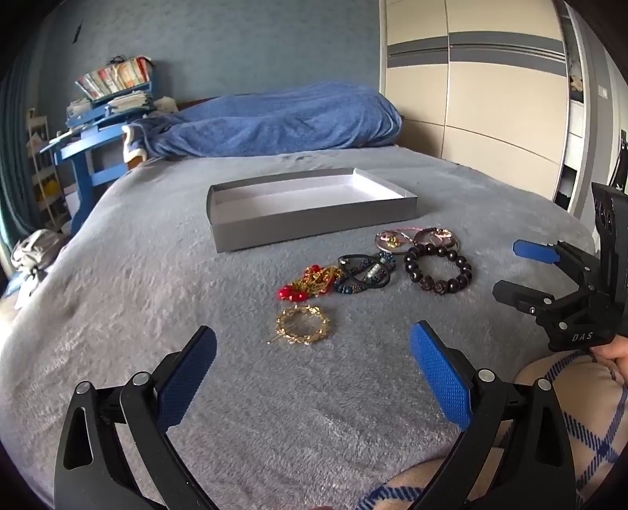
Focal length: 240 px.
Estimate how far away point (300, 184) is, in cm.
45.1
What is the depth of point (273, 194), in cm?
43.4
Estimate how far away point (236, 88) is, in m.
1.427
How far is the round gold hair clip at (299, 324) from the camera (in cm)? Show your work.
True size: about 3.9 cm
Edge pixels: (276, 323), (328, 326)
Apparent size = sqrt((328 - 276)^2 + (326 - 323)^2) = 52 px
Distance from the camera = focal length * true size / apparent size = 240 * 3.9 / 52 = 18.0 cm
